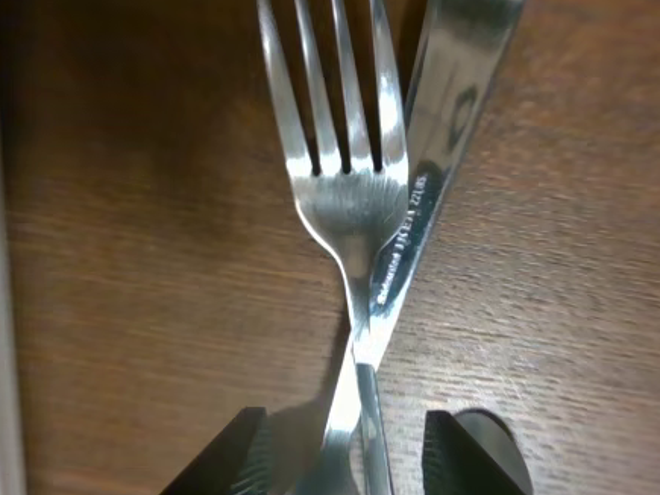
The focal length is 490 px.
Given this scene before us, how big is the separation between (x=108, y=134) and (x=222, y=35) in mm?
34

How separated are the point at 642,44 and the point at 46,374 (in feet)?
0.543

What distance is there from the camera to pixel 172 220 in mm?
118

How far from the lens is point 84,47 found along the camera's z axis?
0.105 m

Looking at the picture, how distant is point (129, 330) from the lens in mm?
129

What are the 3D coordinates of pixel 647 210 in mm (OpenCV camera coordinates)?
(74, -9, 113)

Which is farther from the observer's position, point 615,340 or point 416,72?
point 615,340

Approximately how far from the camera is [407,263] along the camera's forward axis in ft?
0.377

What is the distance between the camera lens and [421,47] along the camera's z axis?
0.332 feet

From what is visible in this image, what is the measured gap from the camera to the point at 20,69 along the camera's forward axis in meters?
0.107

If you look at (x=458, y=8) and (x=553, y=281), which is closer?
(x=458, y=8)

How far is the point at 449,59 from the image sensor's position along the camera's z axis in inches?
4.02

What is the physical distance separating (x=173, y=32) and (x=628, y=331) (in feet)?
0.426

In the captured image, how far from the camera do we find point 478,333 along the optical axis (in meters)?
0.126

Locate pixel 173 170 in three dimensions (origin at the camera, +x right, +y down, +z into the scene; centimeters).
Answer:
(-3.6, -1.7, 11.3)

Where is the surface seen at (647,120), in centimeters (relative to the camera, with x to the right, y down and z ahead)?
(7.0, -2.8, 10.6)

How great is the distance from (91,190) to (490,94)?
93 millimetres

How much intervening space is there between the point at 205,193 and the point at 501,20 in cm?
7.4

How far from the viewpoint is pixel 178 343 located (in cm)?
13.0

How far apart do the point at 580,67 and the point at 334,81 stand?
2.05 inches

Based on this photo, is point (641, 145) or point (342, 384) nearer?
point (641, 145)
